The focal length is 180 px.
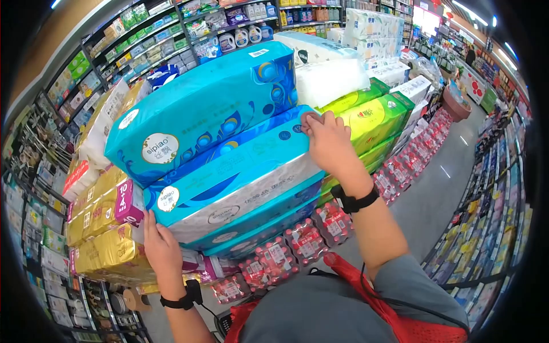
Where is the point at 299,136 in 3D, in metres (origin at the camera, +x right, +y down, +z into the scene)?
(0.071, -0.067, 0.416)

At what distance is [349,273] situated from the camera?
35.7 centimetres

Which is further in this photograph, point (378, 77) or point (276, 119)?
point (378, 77)

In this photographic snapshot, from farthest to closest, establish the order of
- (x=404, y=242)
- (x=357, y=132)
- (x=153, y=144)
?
(x=357, y=132), (x=153, y=144), (x=404, y=242)

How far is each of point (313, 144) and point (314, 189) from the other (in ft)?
0.871

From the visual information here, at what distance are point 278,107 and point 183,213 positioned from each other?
0.356 metres

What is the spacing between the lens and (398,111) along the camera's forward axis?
1.976ft

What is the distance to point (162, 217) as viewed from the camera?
1.169ft

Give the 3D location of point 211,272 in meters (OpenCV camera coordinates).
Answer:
(-0.266, 0.495, 0.659)

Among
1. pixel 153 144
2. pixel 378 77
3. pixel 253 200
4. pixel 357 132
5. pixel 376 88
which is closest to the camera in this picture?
pixel 153 144

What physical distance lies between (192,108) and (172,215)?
0.250 m

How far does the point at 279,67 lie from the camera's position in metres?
0.362

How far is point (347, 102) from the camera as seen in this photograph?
64.8 centimetres

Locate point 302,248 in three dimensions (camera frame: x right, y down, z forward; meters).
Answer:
(0.168, 0.438, 0.827)

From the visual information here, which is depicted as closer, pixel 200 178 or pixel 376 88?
pixel 200 178

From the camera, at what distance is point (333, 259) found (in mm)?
546

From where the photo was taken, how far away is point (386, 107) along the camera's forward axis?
61.7 cm

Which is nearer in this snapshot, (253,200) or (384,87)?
(253,200)

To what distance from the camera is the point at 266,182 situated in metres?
0.405

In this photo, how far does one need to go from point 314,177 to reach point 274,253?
1.729 ft

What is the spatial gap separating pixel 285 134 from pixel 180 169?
0.934 ft

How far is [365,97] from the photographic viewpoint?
664 millimetres

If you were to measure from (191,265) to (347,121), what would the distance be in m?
0.765
